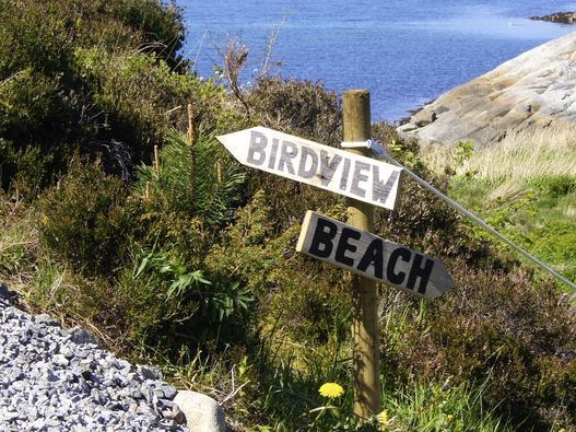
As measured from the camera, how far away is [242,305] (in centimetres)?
547

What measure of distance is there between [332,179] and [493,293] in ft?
8.64

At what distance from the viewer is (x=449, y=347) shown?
6180mm

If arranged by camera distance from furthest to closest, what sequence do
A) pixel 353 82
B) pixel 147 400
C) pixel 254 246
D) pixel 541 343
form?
pixel 353 82, pixel 541 343, pixel 254 246, pixel 147 400

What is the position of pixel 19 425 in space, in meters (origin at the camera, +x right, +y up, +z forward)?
(-1.08, -0.85, 4.31)

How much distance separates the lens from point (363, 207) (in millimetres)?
4976

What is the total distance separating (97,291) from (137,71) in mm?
4290

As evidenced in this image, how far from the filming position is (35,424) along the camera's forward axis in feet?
14.2

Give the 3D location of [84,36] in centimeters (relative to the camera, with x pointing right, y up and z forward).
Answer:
(-199, 176, 1035)

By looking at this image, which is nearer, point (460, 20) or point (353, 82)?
point (353, 82)

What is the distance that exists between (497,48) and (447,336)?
137 ft

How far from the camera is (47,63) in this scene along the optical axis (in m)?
7.80

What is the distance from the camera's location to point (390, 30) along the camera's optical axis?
49338 millimetres

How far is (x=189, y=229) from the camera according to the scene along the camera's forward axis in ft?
18.1

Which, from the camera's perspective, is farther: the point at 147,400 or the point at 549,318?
the point at 549,318

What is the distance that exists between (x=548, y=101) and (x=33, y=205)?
24.2m

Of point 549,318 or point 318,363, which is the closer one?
point 318,363

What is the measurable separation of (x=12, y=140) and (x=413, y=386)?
3187 millimetres

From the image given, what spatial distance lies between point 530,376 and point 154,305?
2.32 metres

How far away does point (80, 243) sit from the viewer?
564cm

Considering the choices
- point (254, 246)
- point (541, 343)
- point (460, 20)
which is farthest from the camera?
point (460, 20)

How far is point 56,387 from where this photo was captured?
4614mm

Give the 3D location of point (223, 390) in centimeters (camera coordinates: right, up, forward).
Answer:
(-31, -83, 510)
